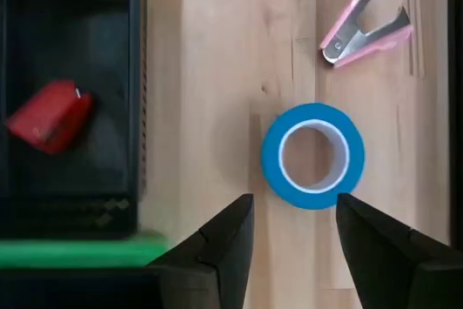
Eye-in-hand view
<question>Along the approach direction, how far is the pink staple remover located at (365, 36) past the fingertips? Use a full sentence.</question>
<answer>Looking down the gripper's axis, the fingertips are behind the pink staple remover located at (365, 36) by 0.095 meters.</answer>
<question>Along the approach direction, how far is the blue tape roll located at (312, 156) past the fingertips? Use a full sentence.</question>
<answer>Looking down the gripper's axis, the fingertips are behind the blue tape roll located at (312, 156) by 0.078 meters.</answer>
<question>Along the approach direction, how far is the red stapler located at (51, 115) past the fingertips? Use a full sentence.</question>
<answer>Looking down the gripper's axis, the fingertips are behind the red stapler located at (51, 115) by 0.051 meters.</answer>
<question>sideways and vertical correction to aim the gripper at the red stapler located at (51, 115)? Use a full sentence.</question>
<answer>The planar move that aligns the end effector with the red stapler located at (51, 115) is 0.129 meters to the left and 0.024 meters up.</answer>
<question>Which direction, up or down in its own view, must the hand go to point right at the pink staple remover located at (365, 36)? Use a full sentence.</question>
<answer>Pointing the TCP at the pink staple remover located at (365, 36) means moving it in the image up.</answer>
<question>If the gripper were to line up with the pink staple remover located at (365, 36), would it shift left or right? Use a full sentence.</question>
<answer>For alignment with the pink staple remover located at (365, 36), the direction of travel is right.</answer>
